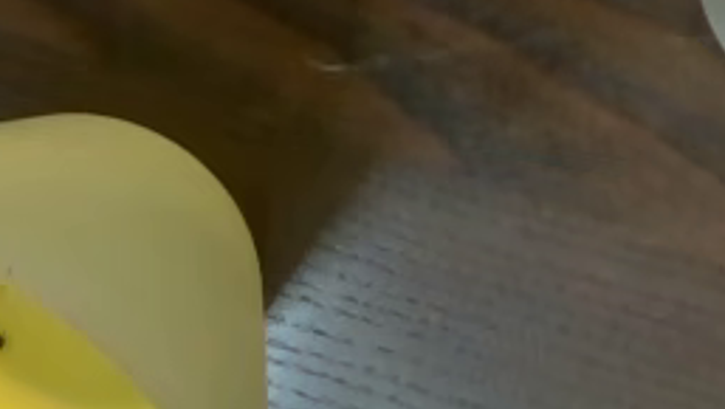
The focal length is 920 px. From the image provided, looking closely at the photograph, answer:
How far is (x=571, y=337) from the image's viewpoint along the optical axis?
0.522 ft

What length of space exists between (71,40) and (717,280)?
0.112 metres

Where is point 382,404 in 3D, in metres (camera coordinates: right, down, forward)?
(0.003, 0.036, 0.163)

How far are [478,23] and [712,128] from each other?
0.131 feet

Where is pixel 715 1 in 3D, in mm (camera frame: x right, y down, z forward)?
(48, -28, 135)

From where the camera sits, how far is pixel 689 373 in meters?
0.161

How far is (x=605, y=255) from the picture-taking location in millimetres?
155

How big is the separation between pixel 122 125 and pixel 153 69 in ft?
0.035

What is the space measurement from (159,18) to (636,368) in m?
0.099

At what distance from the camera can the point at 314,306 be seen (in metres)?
0.157

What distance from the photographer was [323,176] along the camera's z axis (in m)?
0.151

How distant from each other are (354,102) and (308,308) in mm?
36

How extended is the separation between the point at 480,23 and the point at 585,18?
0.61 inches

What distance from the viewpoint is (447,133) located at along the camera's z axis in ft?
0.489

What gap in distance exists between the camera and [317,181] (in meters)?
0.151

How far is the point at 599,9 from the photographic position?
14.4cm

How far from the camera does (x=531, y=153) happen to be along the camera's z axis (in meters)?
0.150

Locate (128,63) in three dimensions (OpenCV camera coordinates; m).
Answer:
(-0.037, -0.022, 0.146)
